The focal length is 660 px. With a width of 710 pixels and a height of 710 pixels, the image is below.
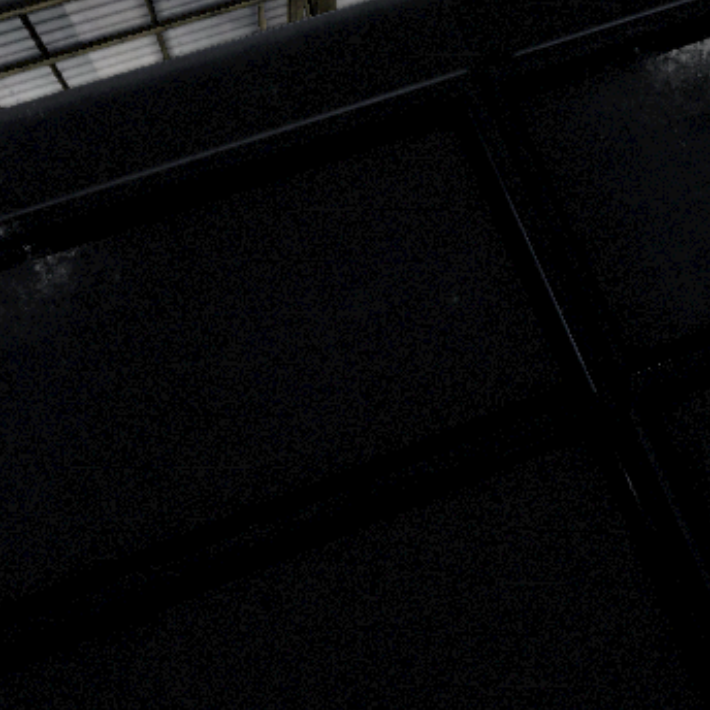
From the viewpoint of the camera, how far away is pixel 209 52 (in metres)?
1.95

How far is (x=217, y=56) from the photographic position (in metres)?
1.95

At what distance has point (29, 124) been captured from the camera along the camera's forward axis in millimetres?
1865

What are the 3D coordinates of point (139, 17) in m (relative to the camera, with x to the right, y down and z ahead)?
(-2.75, -4.32, 8.17)

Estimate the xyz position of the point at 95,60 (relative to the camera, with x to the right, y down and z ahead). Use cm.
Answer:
(-348, -397, 862)

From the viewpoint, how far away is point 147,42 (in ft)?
28.4

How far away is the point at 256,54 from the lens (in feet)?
6.45

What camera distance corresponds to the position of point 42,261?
1.86m

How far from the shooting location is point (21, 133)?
1860mm

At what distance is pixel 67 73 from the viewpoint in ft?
28.3

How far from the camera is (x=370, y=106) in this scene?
1984 millimetres
